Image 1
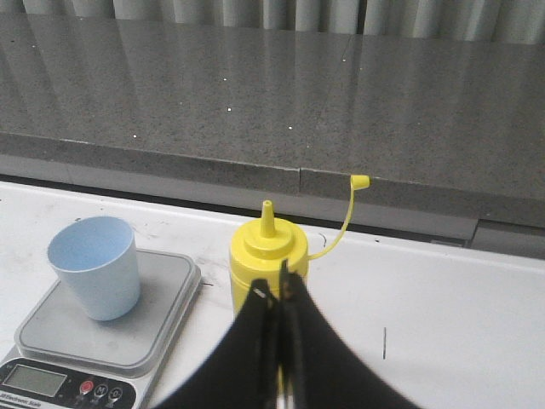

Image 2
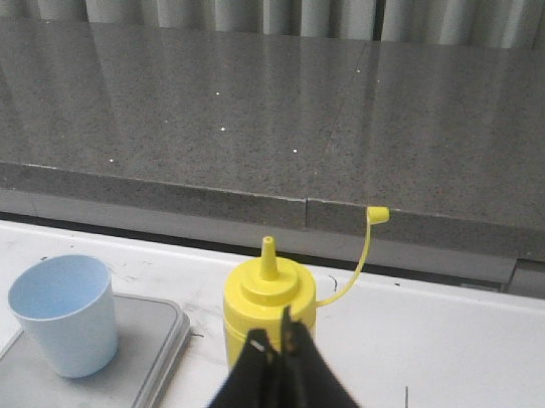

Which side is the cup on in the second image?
Left
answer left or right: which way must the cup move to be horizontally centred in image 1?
Right
